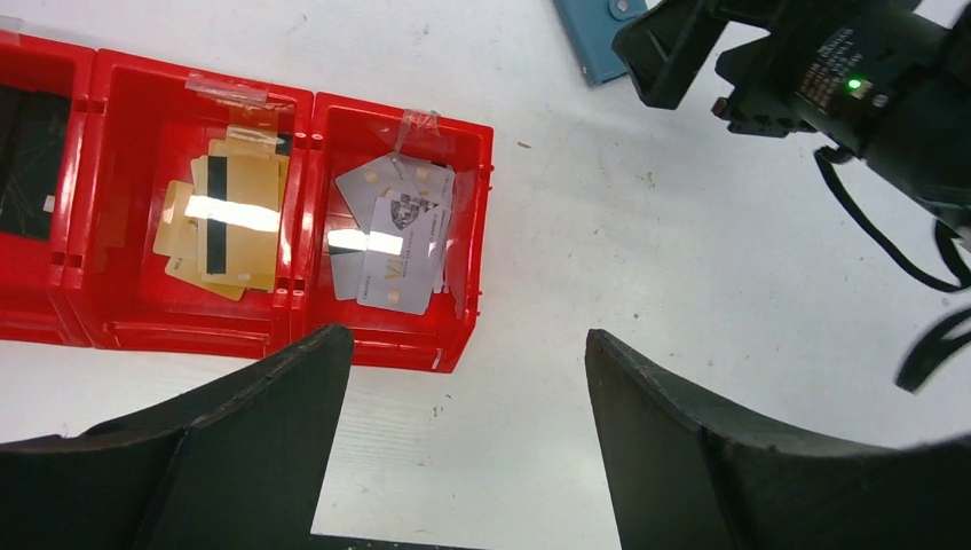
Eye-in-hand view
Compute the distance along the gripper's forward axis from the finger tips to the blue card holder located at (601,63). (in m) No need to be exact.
0.34 m.
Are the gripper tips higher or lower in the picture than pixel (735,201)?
Lower.
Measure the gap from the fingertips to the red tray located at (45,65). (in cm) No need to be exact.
33 cm.
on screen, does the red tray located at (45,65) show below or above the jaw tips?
Above.
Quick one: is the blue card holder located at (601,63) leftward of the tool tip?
No.
